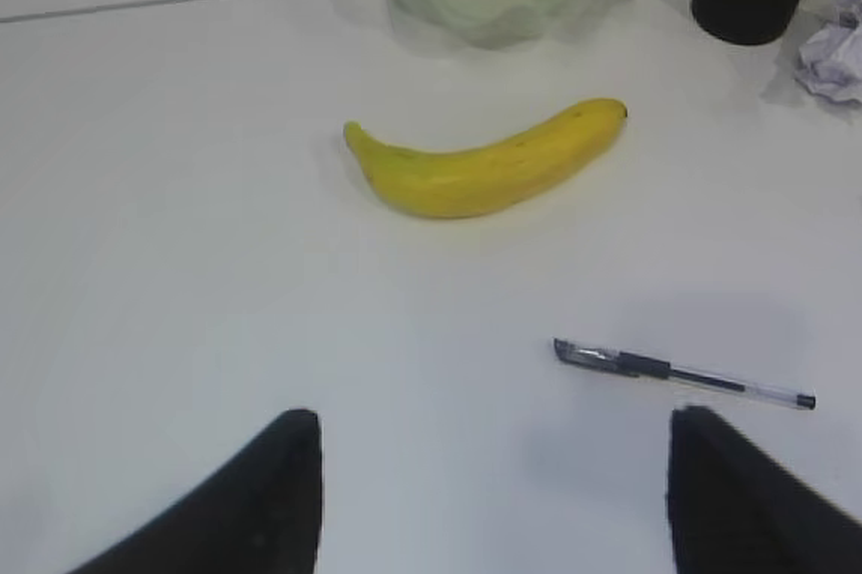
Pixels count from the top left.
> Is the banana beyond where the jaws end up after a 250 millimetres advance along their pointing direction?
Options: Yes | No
Yes
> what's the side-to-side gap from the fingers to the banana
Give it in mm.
left by 4 millimetres
